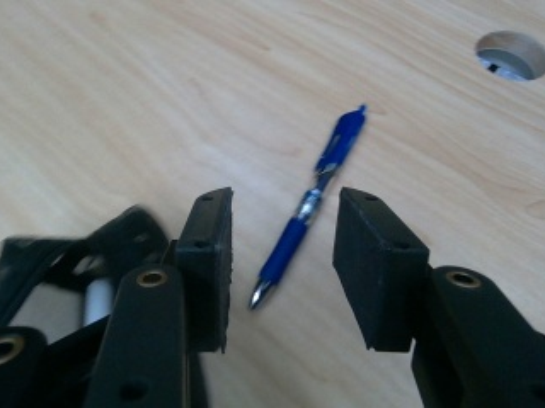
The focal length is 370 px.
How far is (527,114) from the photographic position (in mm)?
252

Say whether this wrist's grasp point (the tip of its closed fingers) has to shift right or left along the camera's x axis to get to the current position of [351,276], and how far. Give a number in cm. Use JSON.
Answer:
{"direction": "right", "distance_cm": 1.8}

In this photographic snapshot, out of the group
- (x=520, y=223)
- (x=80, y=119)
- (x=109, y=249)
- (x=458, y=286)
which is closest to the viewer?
(x=458, y=286)

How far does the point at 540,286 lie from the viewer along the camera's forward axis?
203 millimetres

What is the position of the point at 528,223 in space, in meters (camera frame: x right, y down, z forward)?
(0.145, 0.011, 0.219)

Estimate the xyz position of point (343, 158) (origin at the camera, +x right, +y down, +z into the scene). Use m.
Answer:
(0.042, -0.027, 0.228)

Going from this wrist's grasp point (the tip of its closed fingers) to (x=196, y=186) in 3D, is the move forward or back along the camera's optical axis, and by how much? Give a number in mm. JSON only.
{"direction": "forward", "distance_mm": 113}

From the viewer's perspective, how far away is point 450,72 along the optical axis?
0.879ft

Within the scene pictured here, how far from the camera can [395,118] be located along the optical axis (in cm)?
25.0

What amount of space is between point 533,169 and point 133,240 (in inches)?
9.23

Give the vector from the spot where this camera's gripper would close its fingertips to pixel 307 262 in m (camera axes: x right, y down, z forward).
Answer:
(0.018, 0.026, 0.093)

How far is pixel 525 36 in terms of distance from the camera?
28.5cm

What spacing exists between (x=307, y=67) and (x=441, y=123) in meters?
0.099

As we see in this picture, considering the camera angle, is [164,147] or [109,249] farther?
[164,147]

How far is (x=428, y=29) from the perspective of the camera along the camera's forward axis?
0.939ft

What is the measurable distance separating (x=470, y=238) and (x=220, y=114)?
170 millimetres

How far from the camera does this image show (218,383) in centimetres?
17.9

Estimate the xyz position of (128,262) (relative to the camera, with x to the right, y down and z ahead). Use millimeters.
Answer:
(-56, 23, 141)

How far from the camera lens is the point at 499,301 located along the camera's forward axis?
0.217ft

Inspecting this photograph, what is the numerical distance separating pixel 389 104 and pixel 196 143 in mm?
132

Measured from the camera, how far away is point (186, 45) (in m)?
0.278

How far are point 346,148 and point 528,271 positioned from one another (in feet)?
0.387

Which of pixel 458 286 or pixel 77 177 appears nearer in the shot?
pixel 458 286

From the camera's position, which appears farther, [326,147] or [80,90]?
[80,90]

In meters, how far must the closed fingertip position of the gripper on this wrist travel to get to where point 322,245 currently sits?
0.103

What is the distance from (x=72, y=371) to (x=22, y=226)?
0.622ft

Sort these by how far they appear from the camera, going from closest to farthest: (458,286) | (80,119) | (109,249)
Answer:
(458,286) < (109,249) < (80,119)
